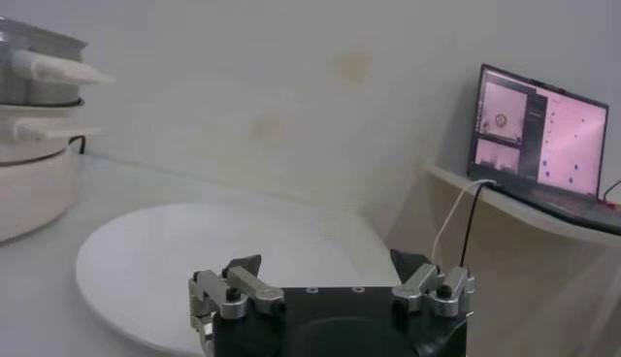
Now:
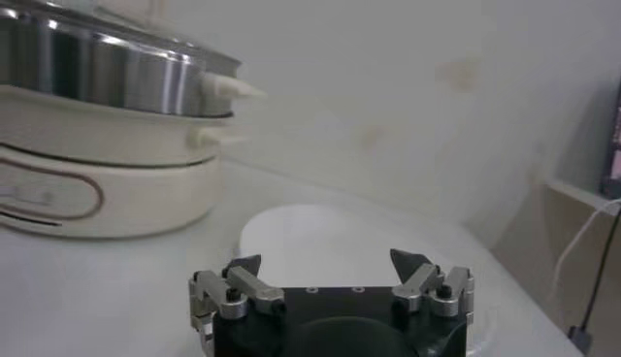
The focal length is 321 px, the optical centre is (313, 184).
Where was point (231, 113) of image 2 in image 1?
[80, 102]
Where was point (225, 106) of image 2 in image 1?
[64, 92]
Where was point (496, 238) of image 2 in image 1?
[389, 223]
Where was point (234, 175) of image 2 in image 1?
[109, 175]
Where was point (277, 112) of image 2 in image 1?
[161, 104]
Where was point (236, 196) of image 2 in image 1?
[105, 198]
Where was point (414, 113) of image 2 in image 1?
[306, 106]
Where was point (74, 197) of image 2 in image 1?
out of view
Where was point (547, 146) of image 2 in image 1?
[426, 136]
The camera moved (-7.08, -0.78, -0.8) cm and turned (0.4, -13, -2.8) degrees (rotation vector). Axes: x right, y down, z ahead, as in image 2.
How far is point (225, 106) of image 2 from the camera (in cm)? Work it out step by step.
Same point in image 1: (64, 92)
Lens distortion: small
Without the rotation = (64, 92) rotated by (-0.4, 13, 2.8) degrees = (169, 97)
Parallax in x = 169 − 225 = -56 px
Pixels from centre = 169 − 313 = -144 px
Depth = (focal length × move right − pixels from centre × move ahead) ÷ parallax = (321 × (-7.08) − (-144) × (-0.8)) ÷ (-56) = (-2272.68 − 115.2) ÷ (-56) = -2387.88 ÷ (-56) = 42.6 cm
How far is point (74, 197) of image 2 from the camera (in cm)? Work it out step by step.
Same point in image 1: out of view, so can't triangulate
Depth by eye ≈ 31.5 cm
